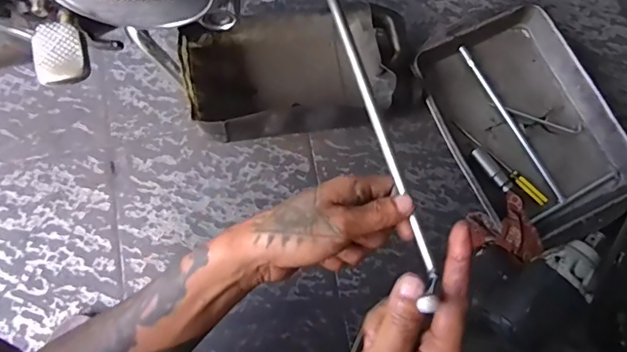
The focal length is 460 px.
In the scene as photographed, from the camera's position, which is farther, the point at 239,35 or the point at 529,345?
the point at 239,35

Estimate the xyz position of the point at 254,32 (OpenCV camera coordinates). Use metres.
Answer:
(-0.089, -0.219, 0.704)

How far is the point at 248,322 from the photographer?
66.3 centimetres

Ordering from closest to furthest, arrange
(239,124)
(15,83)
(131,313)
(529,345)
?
1. (131,313)
2. (529,345)
3. (239,124)
4. (15,83)

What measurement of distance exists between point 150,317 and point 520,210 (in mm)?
507

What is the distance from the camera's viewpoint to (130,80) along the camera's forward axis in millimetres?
736

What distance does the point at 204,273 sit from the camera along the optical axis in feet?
1.08

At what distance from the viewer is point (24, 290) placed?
26.91 inches

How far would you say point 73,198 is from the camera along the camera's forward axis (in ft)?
2.31

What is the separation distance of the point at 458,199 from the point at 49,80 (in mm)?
533

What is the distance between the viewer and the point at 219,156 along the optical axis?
709 millimetres

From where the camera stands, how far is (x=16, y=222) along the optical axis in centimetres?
70.1

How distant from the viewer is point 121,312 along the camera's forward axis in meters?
0.34

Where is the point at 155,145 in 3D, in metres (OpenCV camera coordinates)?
(-0.236, -0.047, 0.719)

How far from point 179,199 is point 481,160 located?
1.478 ft

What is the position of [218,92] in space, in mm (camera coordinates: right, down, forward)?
(-138, -125, 693)

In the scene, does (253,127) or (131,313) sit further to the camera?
(253,127)

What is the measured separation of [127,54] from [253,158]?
0.27 meters

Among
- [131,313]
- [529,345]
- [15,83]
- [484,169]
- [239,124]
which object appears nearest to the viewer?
[131,313]

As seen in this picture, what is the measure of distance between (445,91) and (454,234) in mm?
473

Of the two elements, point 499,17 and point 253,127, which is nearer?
point 253,127

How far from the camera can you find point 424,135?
0.71 m

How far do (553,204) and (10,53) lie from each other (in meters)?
0.70
